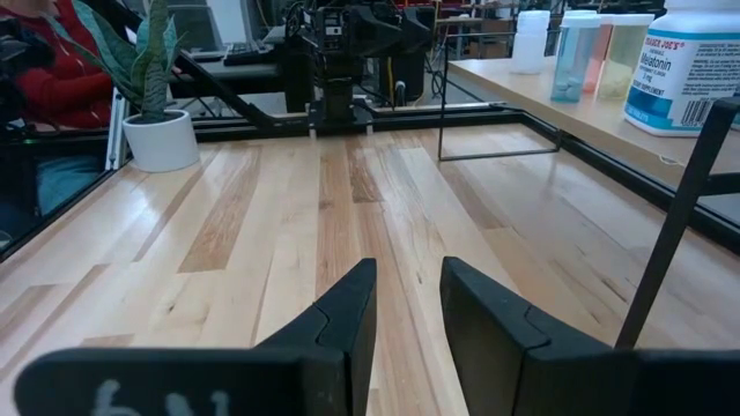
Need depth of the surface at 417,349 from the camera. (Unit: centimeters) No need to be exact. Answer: 27
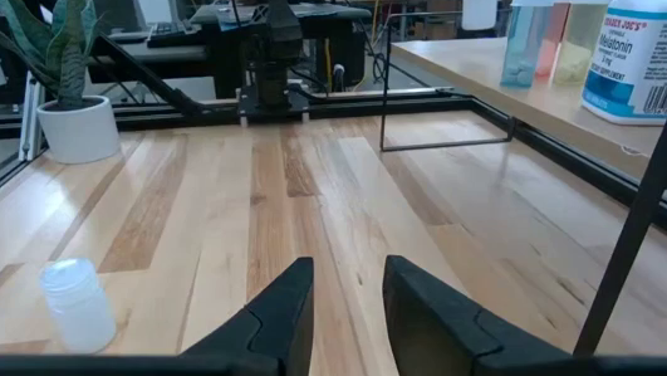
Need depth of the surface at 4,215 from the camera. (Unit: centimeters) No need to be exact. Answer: 44
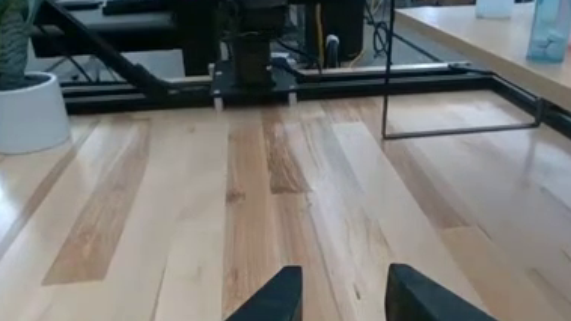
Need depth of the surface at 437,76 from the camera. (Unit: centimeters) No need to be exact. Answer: 78
